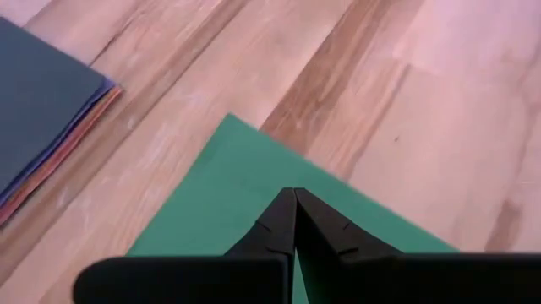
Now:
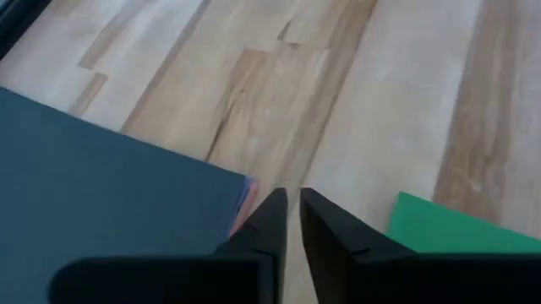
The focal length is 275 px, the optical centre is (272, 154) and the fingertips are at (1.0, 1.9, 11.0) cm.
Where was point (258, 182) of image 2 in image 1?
[124, 89]
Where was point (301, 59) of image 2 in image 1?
out of view
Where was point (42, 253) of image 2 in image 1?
out of view
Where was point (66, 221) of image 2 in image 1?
out of view
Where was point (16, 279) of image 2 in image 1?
out of view
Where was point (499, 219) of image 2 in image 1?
[306, 152]
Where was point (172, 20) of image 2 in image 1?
out of view
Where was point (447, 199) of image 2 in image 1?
[272, 130]
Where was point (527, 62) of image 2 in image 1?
[384, 33]
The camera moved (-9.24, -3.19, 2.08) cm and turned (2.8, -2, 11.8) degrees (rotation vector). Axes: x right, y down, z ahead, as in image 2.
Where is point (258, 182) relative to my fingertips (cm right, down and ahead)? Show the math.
Match in image 1: (124, 89)
Lens distortion: small
Corrected for the turn = (124, 89) rotated by (-2.8, 2, -11.8) degrees = (129, 134)
Disparity in x = 129 - 258 = -129 px
Pixels from centre = 129 - 272 = -143 px
Depth = (focal length * move right - pixels from centre * move ahead) / disparity = (275 * (-9.24) - (-143) * 2.08) / (-129) = (-2541 - (-297.44)) / (-129) = -2243.56 / (-129) = 17.4 cm
Right of the camera = (x - centre x) * depth / focal length = (258 - 272) * 17.4 / 275 = -0.9 cm
Down from the camera = (y - centre y) * depth / focal length = (182 - 154) * 17.4 / 275 = 1.8 cm
Offset = (right, down, depth) - fingertips = (-0.9, 1.8, 17.4) - (1.0, 1.9, 11.0) = (-1.9, -0.1, 6.4) cm
Would closing now pinch that exact spot? no
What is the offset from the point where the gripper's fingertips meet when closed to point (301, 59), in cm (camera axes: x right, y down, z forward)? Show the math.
Match in image 1: out of view, so can't triangulate
Estimated depth ~ 20.3 cm
Right of the camera = (x - centre x) * depth / focal length = (301 - 272) * 20.3 / 275 = 2.1 cm
Down from the camera = (y - centre y) * depth / focal length = (59 - 154) * 20.3 / 275 = -7.0 cm
Offset = (right, down, depth) - fingertips = (2.1, -7.0, 20.3) - (1.0, 1.9, 11.0) = (1.1, -8.9, 9.3) cm
Would closing now pinch that exact spot? no
